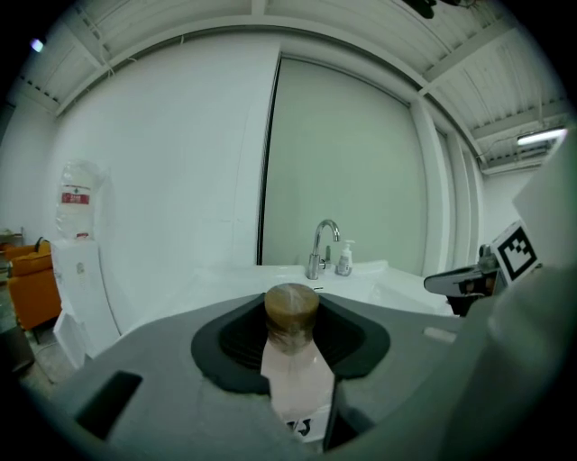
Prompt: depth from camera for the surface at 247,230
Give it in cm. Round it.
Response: 57 cm

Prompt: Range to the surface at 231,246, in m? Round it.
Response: 0.56 m

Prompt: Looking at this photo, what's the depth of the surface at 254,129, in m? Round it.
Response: 0.56 m

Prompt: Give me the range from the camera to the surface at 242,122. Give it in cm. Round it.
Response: 55 cm

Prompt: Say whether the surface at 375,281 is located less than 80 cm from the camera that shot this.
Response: yep

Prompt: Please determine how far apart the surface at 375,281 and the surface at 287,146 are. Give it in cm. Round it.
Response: 88 cm

